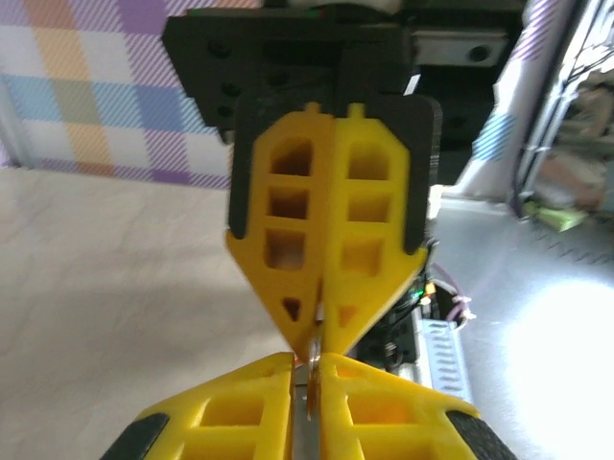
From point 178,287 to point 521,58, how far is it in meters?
0.629

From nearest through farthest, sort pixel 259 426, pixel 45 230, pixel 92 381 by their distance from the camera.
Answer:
pixel 259 426, pixel 92 381, pixel 45 230

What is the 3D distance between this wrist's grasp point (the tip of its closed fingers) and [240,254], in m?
0.034

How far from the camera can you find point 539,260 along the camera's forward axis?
580 mm

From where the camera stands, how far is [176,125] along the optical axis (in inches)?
29.58

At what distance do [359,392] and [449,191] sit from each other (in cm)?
73.9

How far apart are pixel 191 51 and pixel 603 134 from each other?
124.4cm

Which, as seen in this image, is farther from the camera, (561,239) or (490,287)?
(561,239)

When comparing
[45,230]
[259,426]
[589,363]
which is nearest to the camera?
[259,426]

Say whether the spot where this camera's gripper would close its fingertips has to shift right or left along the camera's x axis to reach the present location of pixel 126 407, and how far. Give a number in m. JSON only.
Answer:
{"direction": "left", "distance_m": 0.174}

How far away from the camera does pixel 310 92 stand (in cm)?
9.9

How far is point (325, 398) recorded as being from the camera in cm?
6.9

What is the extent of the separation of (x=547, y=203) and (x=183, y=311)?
0.637 m

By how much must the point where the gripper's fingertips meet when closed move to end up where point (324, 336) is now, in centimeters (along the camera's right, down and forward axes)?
(0.5, -0.9, 0.1)

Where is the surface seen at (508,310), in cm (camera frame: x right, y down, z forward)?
(27.3, 10.5, 49.2)

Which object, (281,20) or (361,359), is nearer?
(281,20)

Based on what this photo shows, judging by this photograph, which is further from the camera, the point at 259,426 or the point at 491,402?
the point at 491,402

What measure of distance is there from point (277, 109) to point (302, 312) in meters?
0.052

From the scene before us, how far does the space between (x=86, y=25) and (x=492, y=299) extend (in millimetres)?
807

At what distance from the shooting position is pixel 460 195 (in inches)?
29.04

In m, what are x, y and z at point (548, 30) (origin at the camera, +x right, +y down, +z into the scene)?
(0.375, -0.307, 0.567)

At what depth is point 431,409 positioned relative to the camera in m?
0.064

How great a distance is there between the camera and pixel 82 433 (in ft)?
1.138

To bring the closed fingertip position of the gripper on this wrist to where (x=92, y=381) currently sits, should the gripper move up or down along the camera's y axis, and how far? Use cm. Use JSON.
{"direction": "down", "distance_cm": 12.2}

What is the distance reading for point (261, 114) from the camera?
97 millimetres

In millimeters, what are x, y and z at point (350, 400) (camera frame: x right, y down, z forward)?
(9, 32, 70)

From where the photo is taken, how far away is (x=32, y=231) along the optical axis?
1.943 ft
